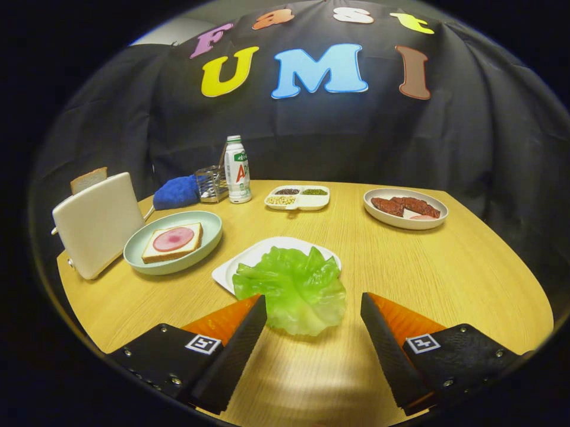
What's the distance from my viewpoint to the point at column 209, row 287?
23.2 cm
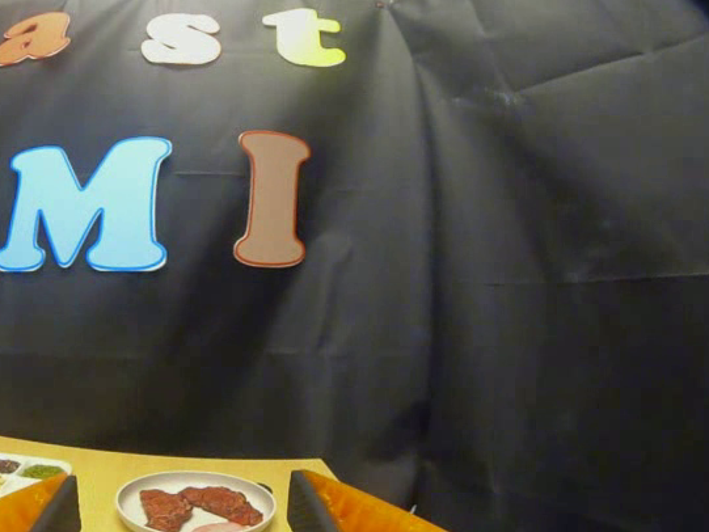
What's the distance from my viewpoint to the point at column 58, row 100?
55.1 cm
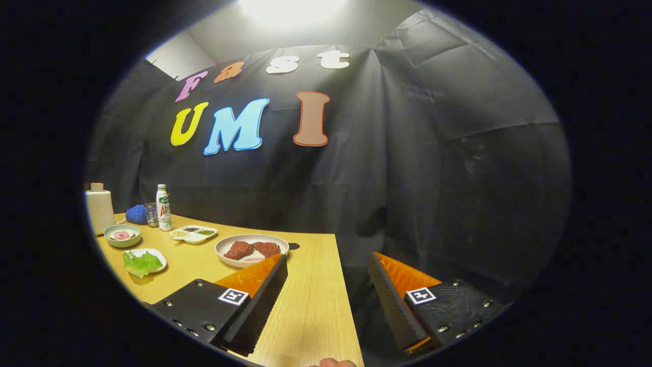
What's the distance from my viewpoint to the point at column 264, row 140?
61.7 cm
